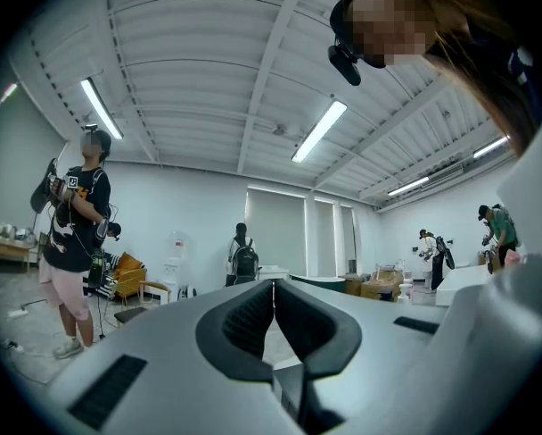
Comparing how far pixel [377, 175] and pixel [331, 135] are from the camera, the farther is pixel [377, 175].
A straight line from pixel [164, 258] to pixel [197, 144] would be 2.5 m long.
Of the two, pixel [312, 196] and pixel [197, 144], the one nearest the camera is pixel [197, 144].
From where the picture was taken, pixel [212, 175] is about 3.1 m away.
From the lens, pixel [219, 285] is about 2.6 m away.
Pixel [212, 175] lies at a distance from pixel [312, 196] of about 2.9 m.
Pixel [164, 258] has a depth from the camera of 2.3 m.
